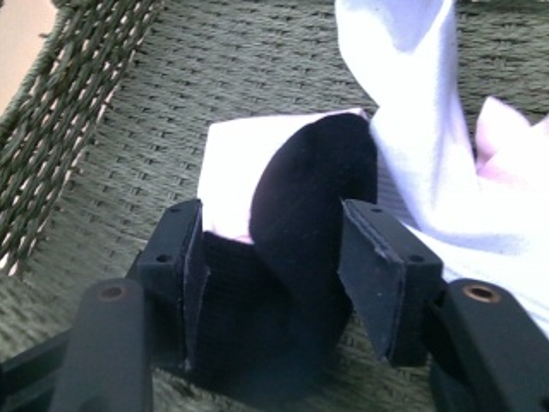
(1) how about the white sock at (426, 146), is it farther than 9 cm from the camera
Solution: yep
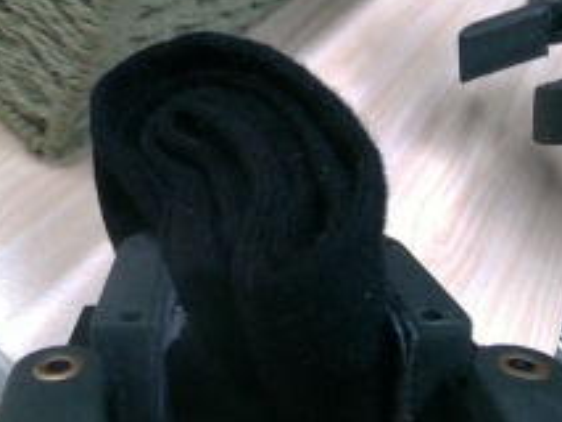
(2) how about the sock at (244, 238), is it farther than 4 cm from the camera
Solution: yep
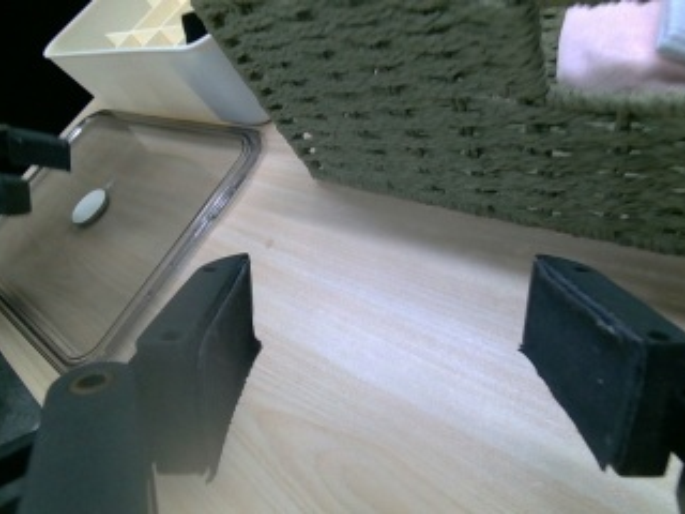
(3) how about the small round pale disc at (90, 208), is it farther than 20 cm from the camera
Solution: yep
